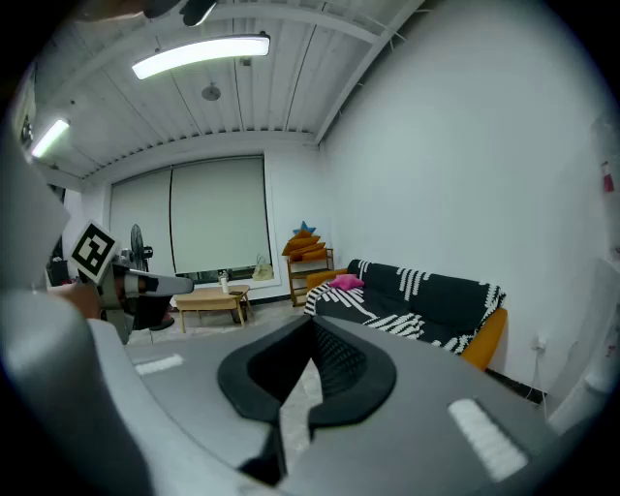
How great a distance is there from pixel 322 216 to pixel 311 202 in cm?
28.3

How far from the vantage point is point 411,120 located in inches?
31.75

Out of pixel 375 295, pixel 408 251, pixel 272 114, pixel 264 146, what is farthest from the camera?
pixel 264 146

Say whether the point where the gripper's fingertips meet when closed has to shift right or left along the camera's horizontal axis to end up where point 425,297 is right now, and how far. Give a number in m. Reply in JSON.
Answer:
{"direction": "right", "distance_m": 0.777}

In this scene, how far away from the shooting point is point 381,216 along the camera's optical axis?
52.83 inches

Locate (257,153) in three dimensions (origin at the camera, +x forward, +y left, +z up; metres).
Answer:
(2.213, 0.979, 1.545)

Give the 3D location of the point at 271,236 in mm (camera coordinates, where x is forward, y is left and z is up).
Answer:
(2201, 648, 90)

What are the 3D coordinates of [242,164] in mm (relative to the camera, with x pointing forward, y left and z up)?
(2189, 1219, 1347)

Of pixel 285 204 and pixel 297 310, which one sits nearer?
pixel 297 310

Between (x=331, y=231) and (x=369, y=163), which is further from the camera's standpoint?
(x=331, y=231)

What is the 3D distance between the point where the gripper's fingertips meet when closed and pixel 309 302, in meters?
1.525

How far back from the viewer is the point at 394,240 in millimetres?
1208

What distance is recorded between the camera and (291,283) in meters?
2.053

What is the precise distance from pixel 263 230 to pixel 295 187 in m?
0.874

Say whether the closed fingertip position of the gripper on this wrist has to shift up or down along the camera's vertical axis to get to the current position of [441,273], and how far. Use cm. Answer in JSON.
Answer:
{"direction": "down", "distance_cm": 15.7}

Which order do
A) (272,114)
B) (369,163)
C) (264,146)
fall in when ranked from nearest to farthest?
1. (369,163)
2. (272,114)
3. (264,146)

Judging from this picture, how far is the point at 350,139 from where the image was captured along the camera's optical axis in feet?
5.363

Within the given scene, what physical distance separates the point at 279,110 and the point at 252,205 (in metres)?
1.518

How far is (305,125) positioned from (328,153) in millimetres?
637

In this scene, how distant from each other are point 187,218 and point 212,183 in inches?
28.23

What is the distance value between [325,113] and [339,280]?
2.403m

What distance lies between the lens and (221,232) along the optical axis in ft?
6.915

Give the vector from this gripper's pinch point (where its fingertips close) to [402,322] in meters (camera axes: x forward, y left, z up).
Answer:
(0.641, -0.547, -0.432)

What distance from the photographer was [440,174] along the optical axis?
2.383 feet

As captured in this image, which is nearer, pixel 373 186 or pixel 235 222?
pixel 373 186

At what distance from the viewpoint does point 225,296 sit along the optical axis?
137.9 cm

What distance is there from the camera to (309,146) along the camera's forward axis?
2.359 metres
